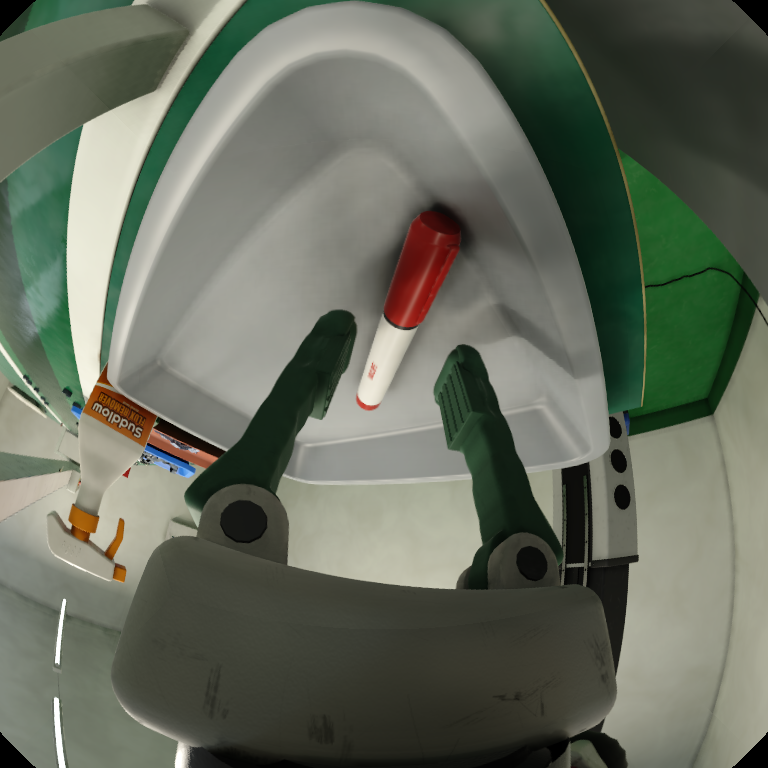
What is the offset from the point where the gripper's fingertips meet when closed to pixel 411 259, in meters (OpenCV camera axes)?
(0.003, -0.031, -0.035)

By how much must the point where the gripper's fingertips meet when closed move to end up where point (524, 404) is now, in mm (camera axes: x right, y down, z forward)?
(90, 25, 64)

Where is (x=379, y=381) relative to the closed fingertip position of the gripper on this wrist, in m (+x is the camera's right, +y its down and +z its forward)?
(-0.008, 0.010, 0.036)

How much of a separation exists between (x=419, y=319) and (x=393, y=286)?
17 millimetres

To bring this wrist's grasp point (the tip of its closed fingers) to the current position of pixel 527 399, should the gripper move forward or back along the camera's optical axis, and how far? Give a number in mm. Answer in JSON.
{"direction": "forward", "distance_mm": 59}

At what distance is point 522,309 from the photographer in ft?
0.35

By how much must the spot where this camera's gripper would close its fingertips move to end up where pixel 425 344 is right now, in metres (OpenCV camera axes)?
(0.016, -0.010, 0.029)

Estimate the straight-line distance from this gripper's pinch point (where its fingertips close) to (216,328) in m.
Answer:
0.12

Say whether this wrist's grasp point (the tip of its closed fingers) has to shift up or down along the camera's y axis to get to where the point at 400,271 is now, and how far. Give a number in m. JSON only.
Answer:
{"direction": "up", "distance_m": 0.030}

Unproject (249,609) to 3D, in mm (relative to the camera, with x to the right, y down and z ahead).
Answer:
(-18, 30, 31)

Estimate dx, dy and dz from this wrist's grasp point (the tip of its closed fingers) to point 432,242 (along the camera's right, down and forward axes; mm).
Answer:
(9, -34, -44)

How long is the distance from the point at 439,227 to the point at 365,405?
0.423 feet

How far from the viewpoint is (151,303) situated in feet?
0.38

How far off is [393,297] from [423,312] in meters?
0.01

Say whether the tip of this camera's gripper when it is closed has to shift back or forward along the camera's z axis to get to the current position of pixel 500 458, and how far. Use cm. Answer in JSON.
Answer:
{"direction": "back", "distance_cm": 4.6}

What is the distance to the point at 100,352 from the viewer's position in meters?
0.25

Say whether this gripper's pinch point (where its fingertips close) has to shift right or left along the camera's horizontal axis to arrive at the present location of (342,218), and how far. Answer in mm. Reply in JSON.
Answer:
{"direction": "left", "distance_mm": 22}

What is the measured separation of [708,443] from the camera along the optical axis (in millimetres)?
1116

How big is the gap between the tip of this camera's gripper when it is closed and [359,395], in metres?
0.07

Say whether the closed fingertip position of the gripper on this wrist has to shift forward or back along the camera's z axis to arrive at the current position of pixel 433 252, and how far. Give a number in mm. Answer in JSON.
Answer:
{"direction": "back", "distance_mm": 41}
